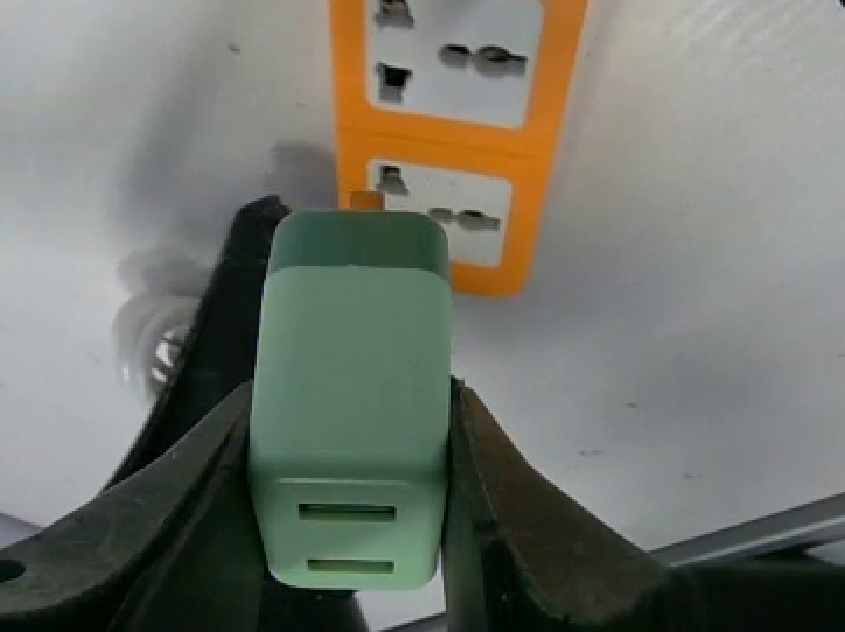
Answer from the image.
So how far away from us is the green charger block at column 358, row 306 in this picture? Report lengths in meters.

0.126 meters.

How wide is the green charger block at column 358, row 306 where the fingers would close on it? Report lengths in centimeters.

2.5 centimeters.

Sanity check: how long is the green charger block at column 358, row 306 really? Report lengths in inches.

2.2 inches.

